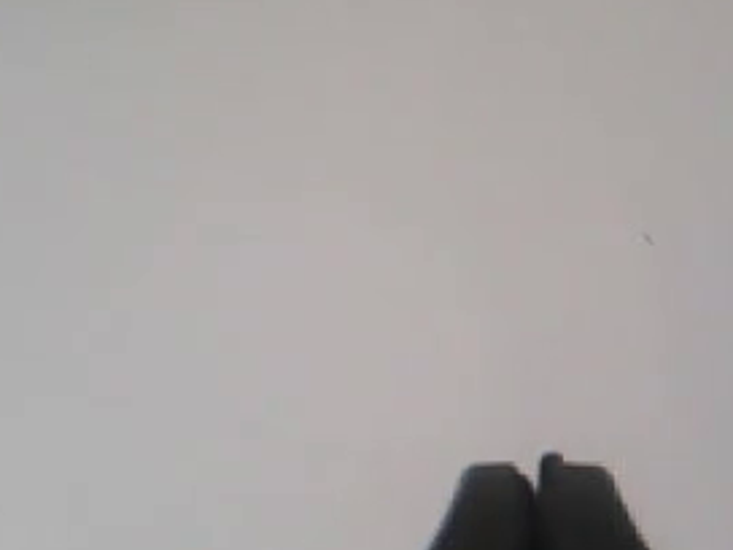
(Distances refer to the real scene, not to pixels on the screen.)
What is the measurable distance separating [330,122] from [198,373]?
11.6 cm

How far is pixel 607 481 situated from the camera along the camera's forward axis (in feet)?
1.140

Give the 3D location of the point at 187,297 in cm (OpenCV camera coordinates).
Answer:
(-5.7, 0.7, 43.7)

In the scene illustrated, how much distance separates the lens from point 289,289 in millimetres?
433

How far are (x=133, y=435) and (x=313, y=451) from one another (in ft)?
0.177

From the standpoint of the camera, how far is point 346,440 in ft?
1.286

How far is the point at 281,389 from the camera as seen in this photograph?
1.336 ft

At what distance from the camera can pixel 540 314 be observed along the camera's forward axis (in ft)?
1.358

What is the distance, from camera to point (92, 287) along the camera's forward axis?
1.457 ft

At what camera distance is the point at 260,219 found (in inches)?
17.94

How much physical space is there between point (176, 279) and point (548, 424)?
0.134 meters

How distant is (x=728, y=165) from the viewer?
17.59 inches

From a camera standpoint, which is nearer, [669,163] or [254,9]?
[669,163]

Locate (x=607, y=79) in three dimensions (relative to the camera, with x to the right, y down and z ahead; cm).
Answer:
(8.9, -7.2, 48.2)

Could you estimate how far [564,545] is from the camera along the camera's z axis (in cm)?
9.9

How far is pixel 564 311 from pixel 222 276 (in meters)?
0.113

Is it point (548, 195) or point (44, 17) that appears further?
point (44, 17)

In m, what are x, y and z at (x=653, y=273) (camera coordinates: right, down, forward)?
(0.092, 0.000, 0.420)

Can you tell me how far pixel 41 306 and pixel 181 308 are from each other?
45mm

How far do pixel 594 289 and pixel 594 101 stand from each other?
0.090 metres

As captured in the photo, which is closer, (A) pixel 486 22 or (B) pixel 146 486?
(B) pixel 146 486
